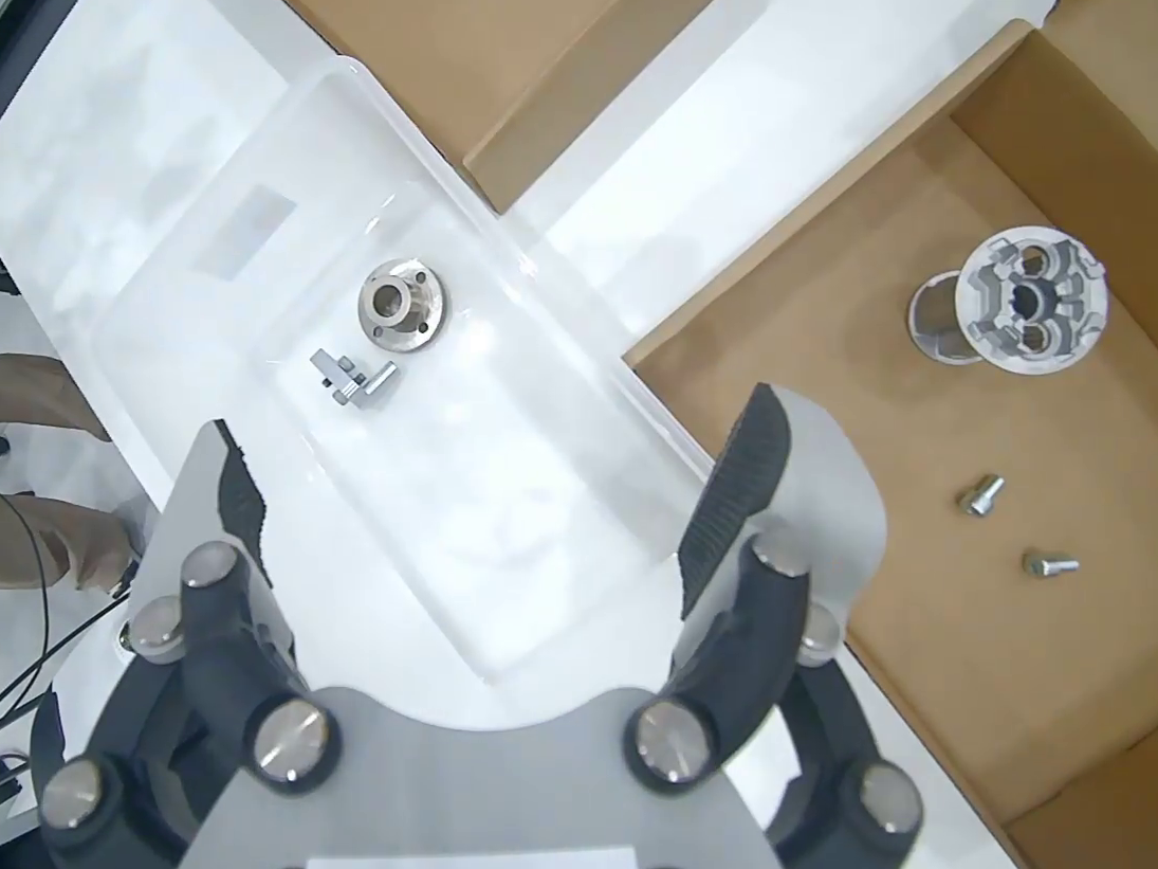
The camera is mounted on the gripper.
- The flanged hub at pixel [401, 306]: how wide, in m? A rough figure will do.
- 0.06 m
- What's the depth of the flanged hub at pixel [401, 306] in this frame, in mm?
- 292 mm
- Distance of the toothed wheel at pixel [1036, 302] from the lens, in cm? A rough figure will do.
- 18 cm
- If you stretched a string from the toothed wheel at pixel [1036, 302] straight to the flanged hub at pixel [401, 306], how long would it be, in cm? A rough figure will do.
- 29 cm
